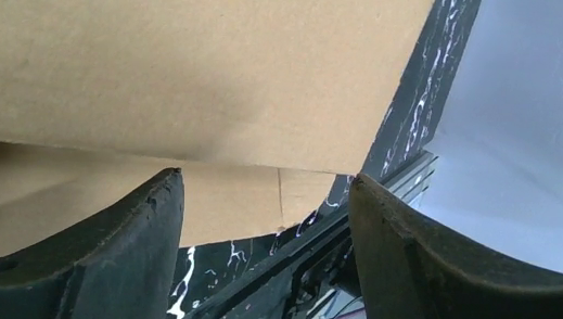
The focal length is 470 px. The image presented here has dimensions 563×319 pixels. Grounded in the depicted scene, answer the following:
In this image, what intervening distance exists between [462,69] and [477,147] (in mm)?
117

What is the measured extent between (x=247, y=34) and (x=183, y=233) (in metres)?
0.108

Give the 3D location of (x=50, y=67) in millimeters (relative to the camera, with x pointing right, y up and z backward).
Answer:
(-47, 19, -93)

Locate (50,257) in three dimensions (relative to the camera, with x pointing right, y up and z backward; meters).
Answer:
(-0.039, -0.017, -0.080)

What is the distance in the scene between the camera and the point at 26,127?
0.311 feet

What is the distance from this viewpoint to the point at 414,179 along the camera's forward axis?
27.19 inches

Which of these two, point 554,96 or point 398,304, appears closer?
point 398,304

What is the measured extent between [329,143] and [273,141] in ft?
0.168

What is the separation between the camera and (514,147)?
26.20 inches

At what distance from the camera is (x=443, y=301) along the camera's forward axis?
70 millimetres

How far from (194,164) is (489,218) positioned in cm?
62.1

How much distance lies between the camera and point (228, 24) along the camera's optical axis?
0.432ft

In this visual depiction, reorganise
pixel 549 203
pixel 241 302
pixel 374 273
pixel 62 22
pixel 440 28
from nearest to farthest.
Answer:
pixel 62 22
pixel 374 273
pixel 241 302
pixel 440 28
pixel 549 203

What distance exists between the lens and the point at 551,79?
61.0 centimetres

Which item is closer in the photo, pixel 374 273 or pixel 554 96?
pixel 374 273

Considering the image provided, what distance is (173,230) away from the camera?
0.442 ft

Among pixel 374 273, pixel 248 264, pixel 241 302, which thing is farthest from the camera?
pixel 241 302

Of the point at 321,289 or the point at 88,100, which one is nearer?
the point at 88,100

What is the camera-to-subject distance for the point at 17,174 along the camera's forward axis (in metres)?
0.147

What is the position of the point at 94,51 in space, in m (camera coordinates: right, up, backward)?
(-0.041, 0.024, -0.100)

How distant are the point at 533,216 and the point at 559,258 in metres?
0.068

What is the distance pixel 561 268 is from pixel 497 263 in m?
0.715

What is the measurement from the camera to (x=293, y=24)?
15.9 cm
